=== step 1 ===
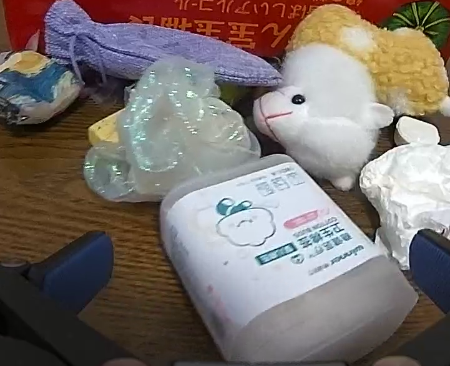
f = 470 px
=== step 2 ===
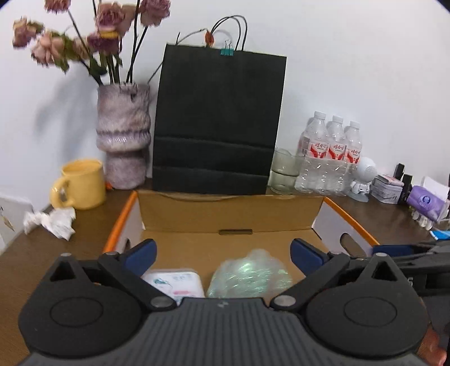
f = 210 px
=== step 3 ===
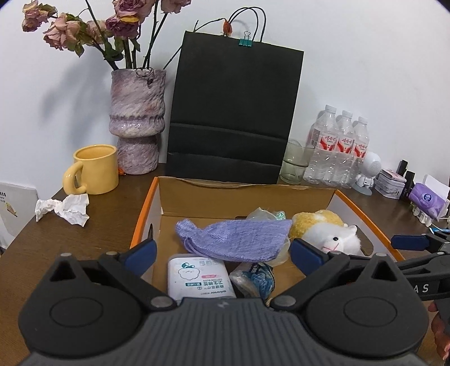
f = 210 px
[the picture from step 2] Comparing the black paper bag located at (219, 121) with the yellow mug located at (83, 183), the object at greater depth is the black paper bag.
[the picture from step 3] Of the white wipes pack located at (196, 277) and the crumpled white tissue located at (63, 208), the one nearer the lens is the white wipes pack.
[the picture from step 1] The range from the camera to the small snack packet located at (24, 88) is 233 mm.
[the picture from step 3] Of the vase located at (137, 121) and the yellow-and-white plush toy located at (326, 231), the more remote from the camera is the vase.
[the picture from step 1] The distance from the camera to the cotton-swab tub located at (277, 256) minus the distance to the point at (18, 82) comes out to -80 mm.
